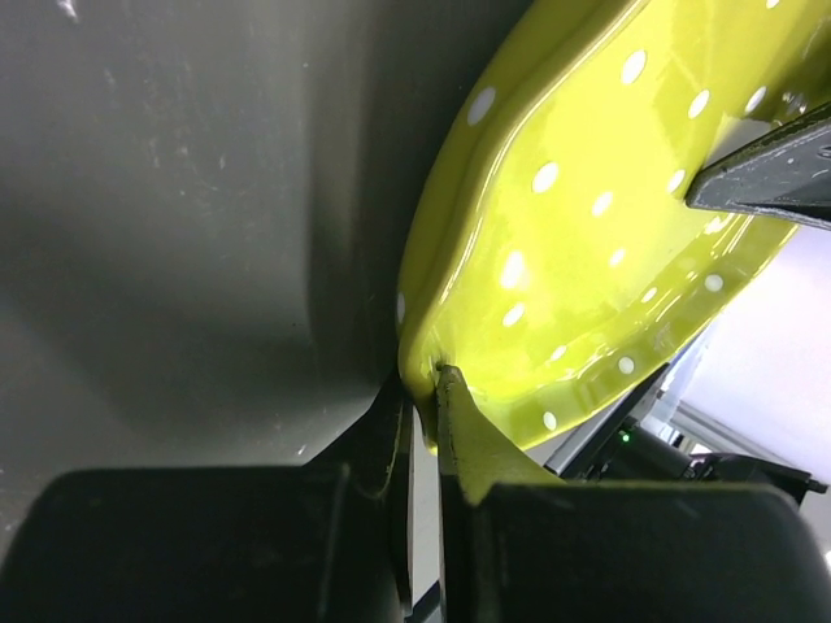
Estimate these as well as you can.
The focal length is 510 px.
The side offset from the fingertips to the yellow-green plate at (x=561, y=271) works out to 0.043 m right.
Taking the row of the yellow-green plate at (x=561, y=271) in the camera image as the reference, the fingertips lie below it.
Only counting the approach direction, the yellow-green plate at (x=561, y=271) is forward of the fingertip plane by 0.033 m.
